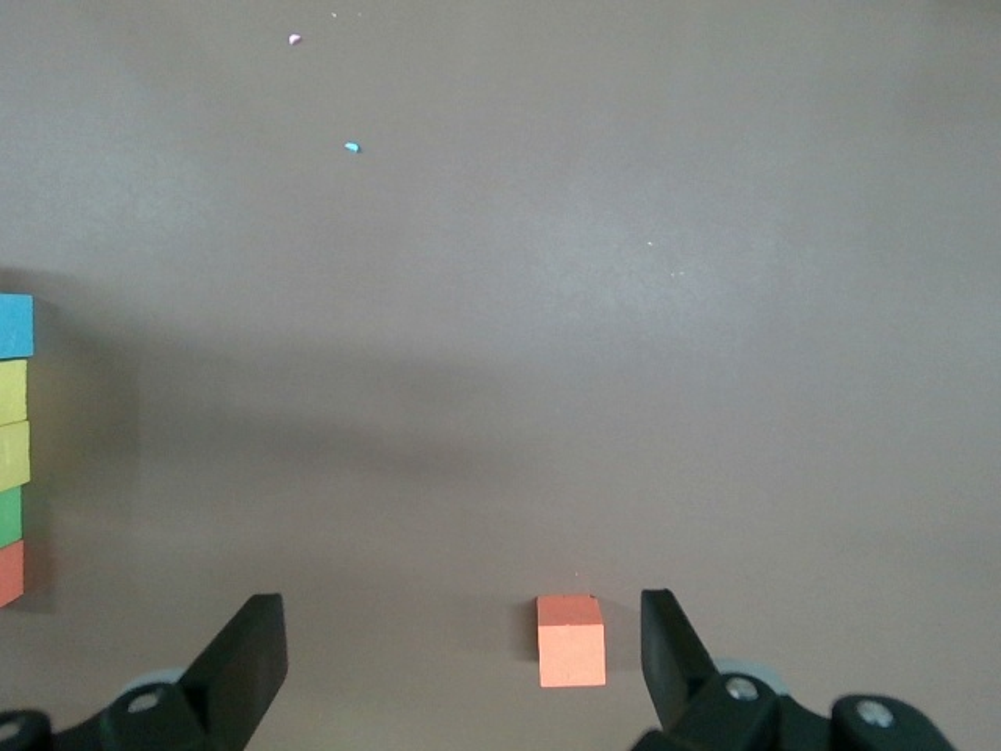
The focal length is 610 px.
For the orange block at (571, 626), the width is 60 millimeters.
